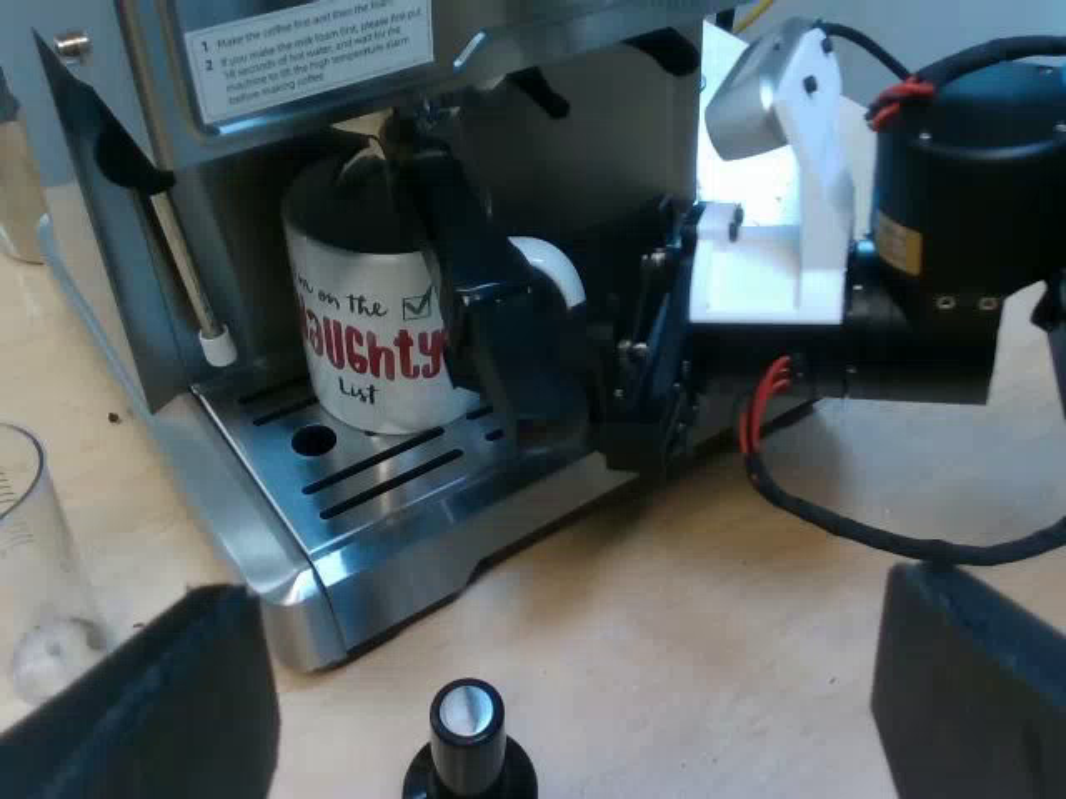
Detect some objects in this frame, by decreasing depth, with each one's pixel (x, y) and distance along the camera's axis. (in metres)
clear measuring cylinder: [52, 631]; 0.378 m
black coffee tamper: [468, 754]; 0.326 m
silver espresso machine: [169, 138]; 0.260 m

